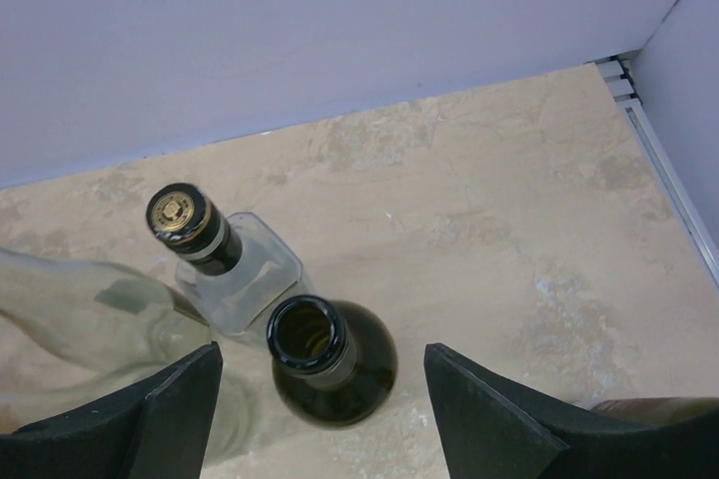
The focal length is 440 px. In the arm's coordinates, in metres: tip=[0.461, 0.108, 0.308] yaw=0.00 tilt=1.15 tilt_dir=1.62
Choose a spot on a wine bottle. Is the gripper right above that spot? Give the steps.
Wine bottle: pixel (99, 313)
Spot straight below the gripper: (323, 352)
Error right in the picture ≈ -0.161 m
Error up in the picture ≈ 0.048 m
Picture right, in the arm's axes = (cos(yaw), sin(yaw)) = (cos(0.00), sin(0.00)) = (1.000, 0.000)
Picture up, in the arm's axes = (-sin(yaw), cos(yaw)) = (0.000, 1.000)
Move = error right * picture right + error up * picture up = -0.161 * (1.000, 0.000) + 0.048 * (0.000, 1.000) = (-0.161, 0.048) m
New position = tip + move = (0.461, 0.108) + (-0.161, 0.048) = (0.300, 0.156) m
Distance to move = sqrt((-0.161)^2 + 0.048^2) = 0.168 m
Lined up (within 0.02 m)? 0.168 >= 0.02, so no
